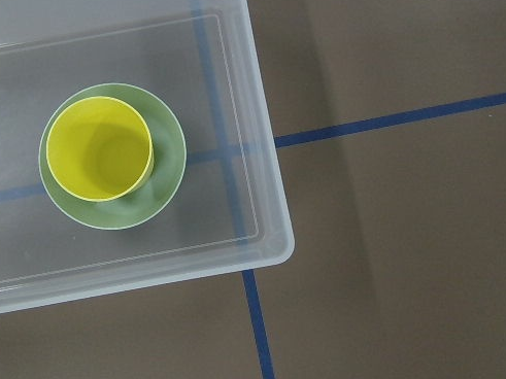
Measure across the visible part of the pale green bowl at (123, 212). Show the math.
Physical span ≈ 11.8 cm
Opposite edges: (112, 83), (112, 229)
Apparent span = 229 - 83 = 146 px
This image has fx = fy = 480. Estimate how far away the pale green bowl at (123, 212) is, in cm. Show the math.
Distance = focal length × physical span / apparent span = 480 × 11.8 / 146 = 38.8 cm
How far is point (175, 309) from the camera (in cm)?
41.3
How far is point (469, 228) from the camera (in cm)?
41.7
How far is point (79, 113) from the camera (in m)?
0.365
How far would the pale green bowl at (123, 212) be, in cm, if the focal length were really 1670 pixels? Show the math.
Distance = focal length × physical span / apparent span = 1670 × 11.8 / 146 = 135.0 cm
